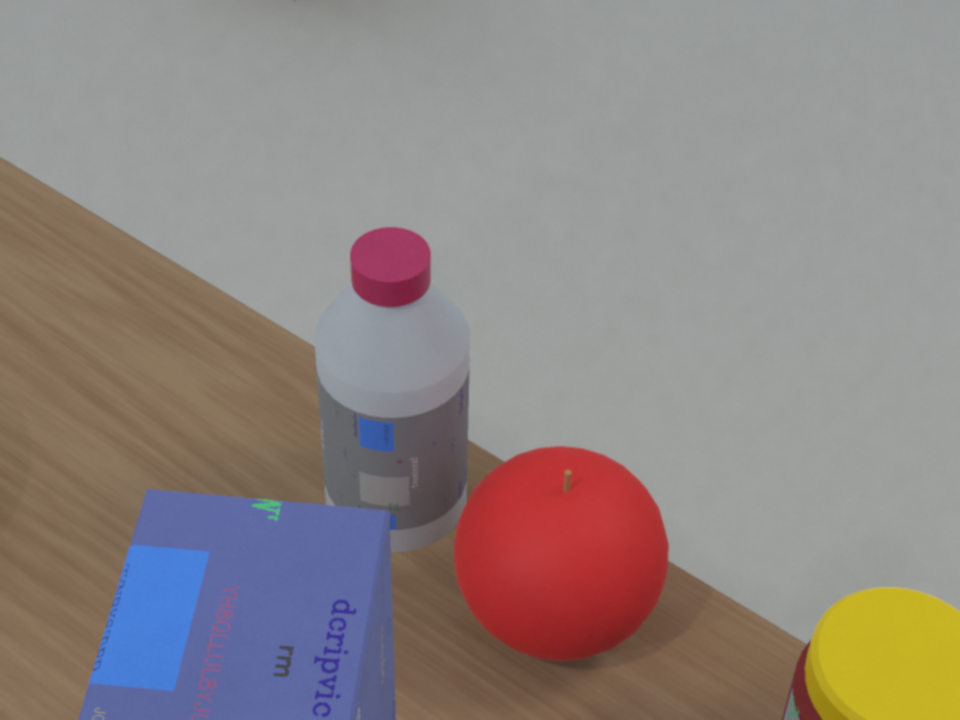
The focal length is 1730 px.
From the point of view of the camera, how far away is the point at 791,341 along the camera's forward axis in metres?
1.950

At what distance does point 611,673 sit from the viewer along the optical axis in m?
0.683

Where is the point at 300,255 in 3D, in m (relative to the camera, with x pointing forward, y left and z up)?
(2.032, 0.211, 0.123)

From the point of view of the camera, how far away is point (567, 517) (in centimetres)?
64.0

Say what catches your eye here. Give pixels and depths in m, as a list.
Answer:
- bottle (395,391): 0.651 m

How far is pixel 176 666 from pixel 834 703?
22.8 centimetres

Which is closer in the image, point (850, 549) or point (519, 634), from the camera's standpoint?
point (519, 634)

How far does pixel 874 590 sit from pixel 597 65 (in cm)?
181.9

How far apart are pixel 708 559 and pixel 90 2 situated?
3.974 ft

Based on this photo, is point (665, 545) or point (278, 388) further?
point (278, 388)

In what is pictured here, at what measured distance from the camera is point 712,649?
0.692m

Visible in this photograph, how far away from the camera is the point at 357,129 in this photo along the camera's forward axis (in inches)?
86.43

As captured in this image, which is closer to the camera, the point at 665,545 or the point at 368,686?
the point at 368,686

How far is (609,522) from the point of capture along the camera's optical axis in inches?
25.29

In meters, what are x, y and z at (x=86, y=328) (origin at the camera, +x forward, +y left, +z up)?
(0.809, 0.184, 0.015)

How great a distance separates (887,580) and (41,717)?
47.50 inches

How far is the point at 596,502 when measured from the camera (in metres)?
0.646

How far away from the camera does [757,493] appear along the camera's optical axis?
1.796 meters
